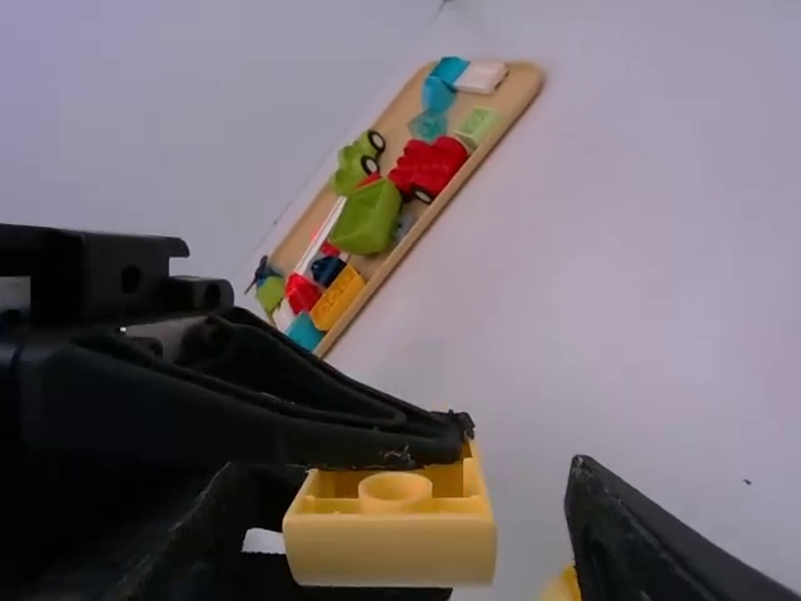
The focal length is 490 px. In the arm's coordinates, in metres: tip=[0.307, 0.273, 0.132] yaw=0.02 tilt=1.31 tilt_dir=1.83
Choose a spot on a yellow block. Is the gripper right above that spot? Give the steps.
Yellow block: at (391, 549)
Spot straight below the gripper: (405, 486)
Offset right in the picture ≈ 0.010 m, after correcting for the viewing angle (in raw pixels, the point is left of the landing spot)
Offset up in the picture ≈ -0.016 m
Picture right, in the arm's axes = (cos(yaw), sin(yaw)) = (cos(0.02), sin(0.02)) = (1.000, 0.020)
Picture up, in the arm's axes = (-sin(yaw), cos(yaw)) = (-0.020, 1.000)
Move = offset right · picture right + offset up · picture up = 0.010 · (1.000, 0.020) + (-0.016) · (-0.020, 1.000) = (0.010, -0.016) m
Target = tip + move = (0.307, 0.273) + (0.010, -0.016) = (0.317, 0.257) m
Length of the move = √(0.010² + (-0.016)²) = 0.019 m
Lined up (within 0.02 m)? 0.019 < 0.02, so yes
